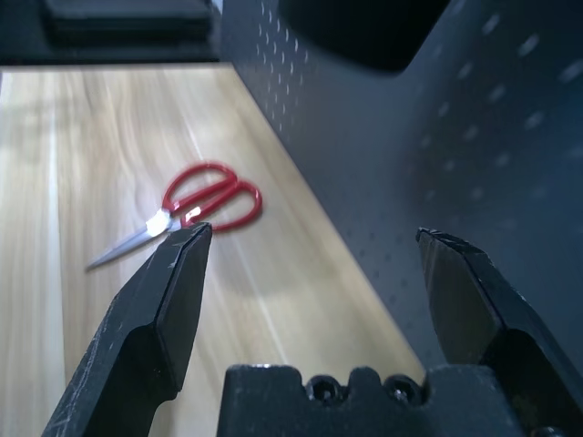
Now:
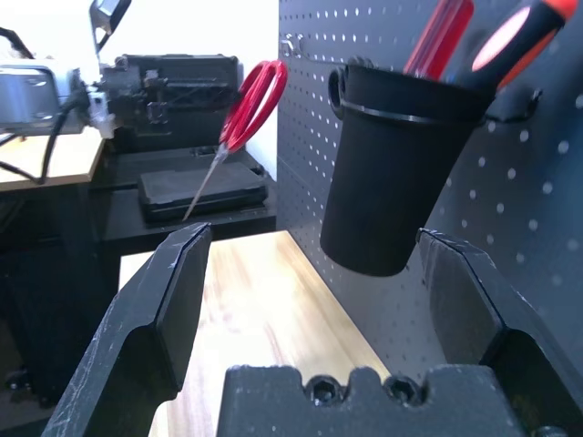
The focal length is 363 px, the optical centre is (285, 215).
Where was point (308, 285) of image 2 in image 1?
[252, 130]
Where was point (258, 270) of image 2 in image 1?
[192, 108]
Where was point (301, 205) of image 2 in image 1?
[251, 29]
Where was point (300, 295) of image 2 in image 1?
[241, 141]
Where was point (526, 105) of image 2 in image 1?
out of view
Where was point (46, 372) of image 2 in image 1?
out of view
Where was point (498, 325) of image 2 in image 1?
on the gripper
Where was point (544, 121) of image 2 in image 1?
out of view
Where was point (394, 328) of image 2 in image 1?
[350, 179]
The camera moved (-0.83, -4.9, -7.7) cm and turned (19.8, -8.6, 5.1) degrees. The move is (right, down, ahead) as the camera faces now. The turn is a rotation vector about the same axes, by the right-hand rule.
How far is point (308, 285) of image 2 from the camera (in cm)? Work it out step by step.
In image 1: (252, 130)
Lens distortion: small
Corrected for the turn = (252, 130) rotated by (-19.8, 8.6, -5.1) degrees = (305, 258)
Disparity in y = 258 − 285 = -27 px
Pixels from centre = 258 − 215 = 43 px
Depth = (focal length × move down − pixels from centre × move ahead) ÷ disparity = (363 × (-4.9) − 43 × (-7.7)) ÷ (-27) = (-1778.7 − (-331.1)) ÷ (-27) = -1447.6 ÷ (-27) = 53.6 cm
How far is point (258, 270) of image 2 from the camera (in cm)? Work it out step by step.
In image 1: (192, 108)
Lens distortion: small
Corrected for the turn = (192, 108) rotated by (-19.8, 8.6, -5.1) degrees = (248, 243)
Disparity in y = 243 − 270 = -27 px
Pixels from centre = 243 − 215 = 28 px
Depth = (focal length × move down − pixels from centre × move ahead) ÷ disparity = (363 × (-4.9) − 28 × (-7.7)) ÷ (-27) = (-1778.7 − (-215.6)) ÷ (-27) = -1563.1 ÷ (-27) = 57.9 cm
